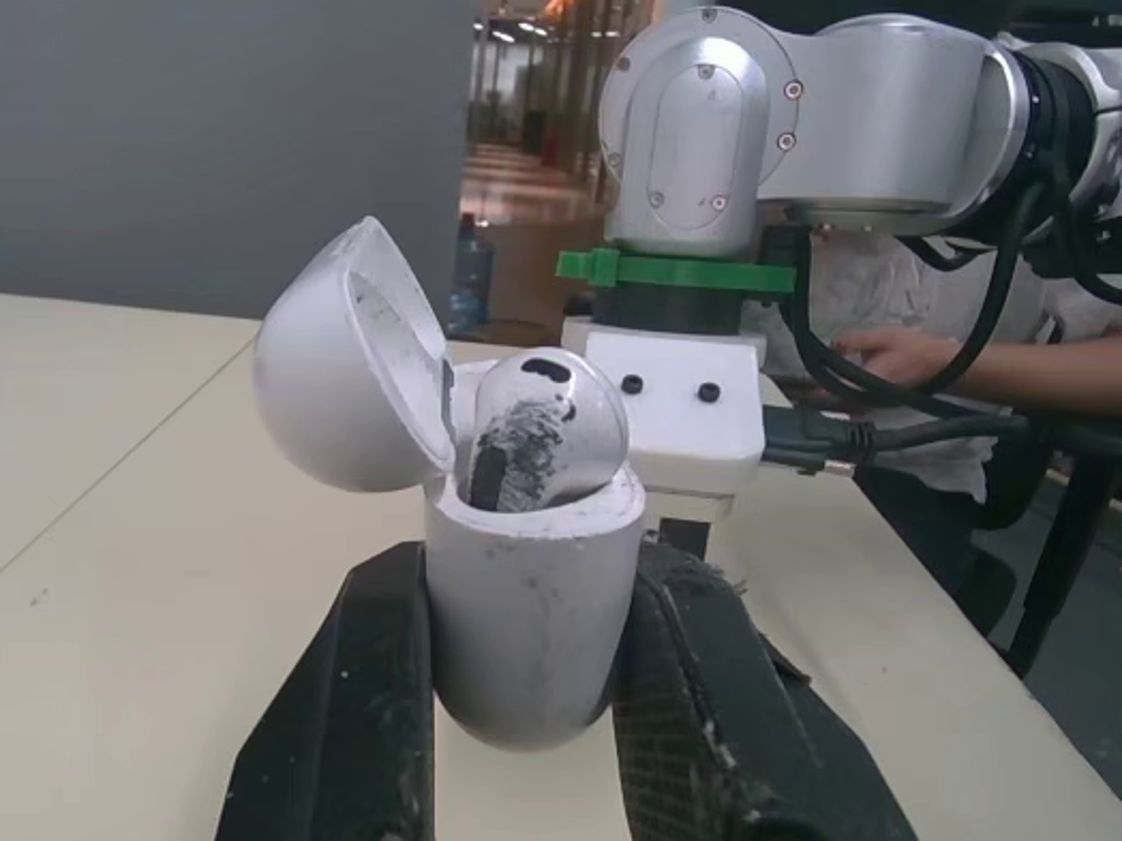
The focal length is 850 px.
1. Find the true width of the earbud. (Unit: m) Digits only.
0.014
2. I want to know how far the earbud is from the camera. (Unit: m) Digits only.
0.075
